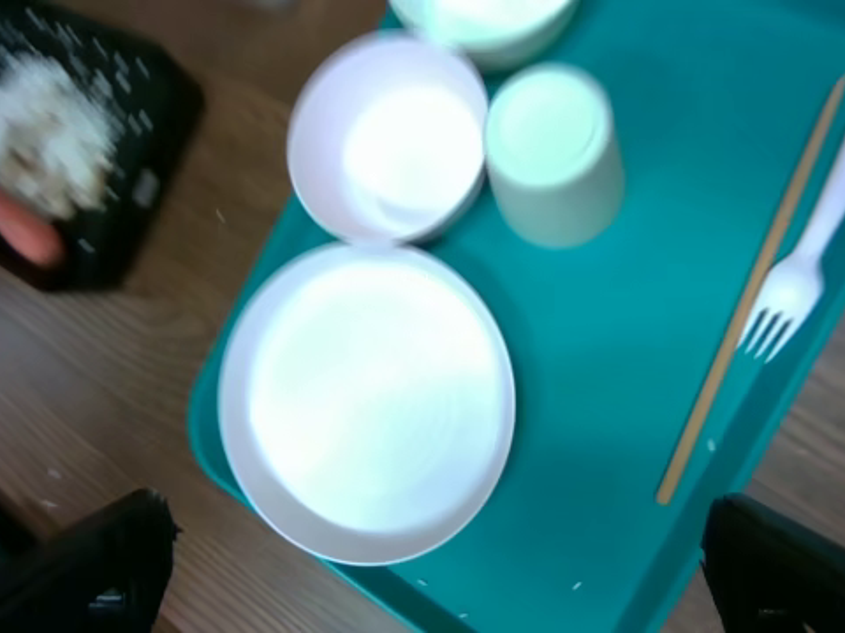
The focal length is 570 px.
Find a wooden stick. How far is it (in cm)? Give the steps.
Pixel: (754, 291)
Edge pixels: (660, 504), (844, 74)
Size in the image = sqrt((844 - 660)**2 + (504 - 74)**2) = 468 px
Physical size ~ 24.4 cm
Depth = focal length * physical size / size in the image = 570 * 24.4 / 468 = 29.7 cm
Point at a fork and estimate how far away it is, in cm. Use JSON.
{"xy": [830, 211], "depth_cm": 28.5}
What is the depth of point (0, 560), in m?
0.396
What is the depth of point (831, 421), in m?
0.285
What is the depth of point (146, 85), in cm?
42.4
